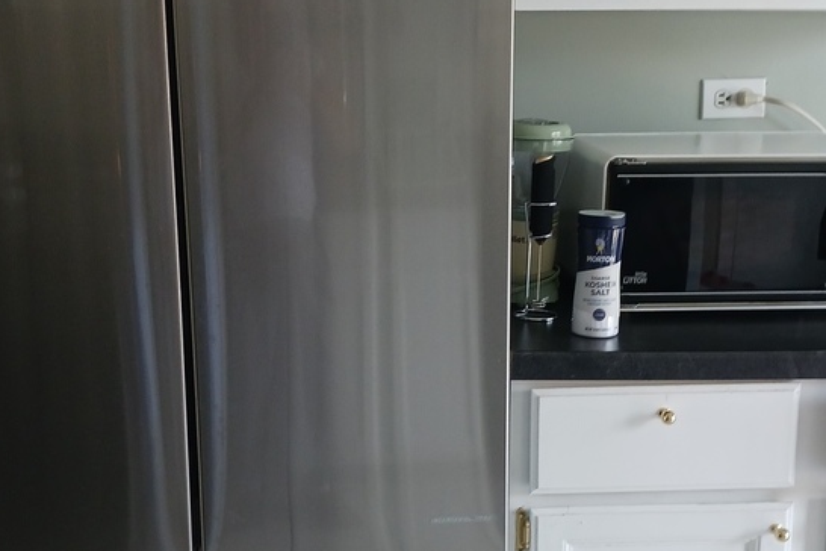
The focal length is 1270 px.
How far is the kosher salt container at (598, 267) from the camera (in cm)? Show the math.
Edge pixels: (602, 209), (594, 339)
Actual size ≈ 19.0 cm
Size in pixels = √((602 − 594)² + (339 − 209)²) = 130 px
Distance from the camera = focal length × actual size / size in pixels = 1270 × 19.0 / 130 = 185.6 cm
